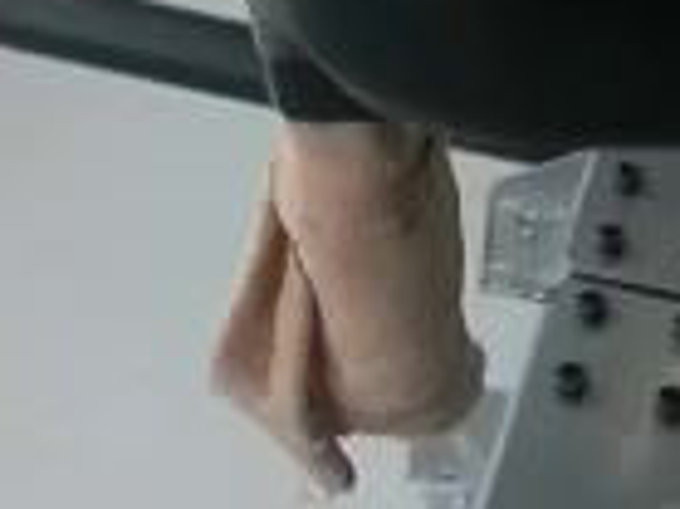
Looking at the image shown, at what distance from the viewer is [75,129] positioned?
1.65 meters

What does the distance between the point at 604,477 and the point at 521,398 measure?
34 millimetres

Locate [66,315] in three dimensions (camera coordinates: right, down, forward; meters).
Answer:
(-0.254, 0.058, 1.462)

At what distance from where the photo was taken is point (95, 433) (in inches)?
53.42

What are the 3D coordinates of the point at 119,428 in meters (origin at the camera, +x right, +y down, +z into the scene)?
(-0.192, 0.154, 1.362)

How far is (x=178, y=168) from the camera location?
1603mm

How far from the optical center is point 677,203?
0.47 m

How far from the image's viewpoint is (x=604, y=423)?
406mm

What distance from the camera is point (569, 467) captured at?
0.40 metres

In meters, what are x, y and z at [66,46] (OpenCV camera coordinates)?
(-0.102, -0.079, 0.590)

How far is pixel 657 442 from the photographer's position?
0.40 metres

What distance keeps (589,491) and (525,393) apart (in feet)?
0.12

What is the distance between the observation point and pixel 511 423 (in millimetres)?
408

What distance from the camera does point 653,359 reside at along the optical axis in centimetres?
42.2
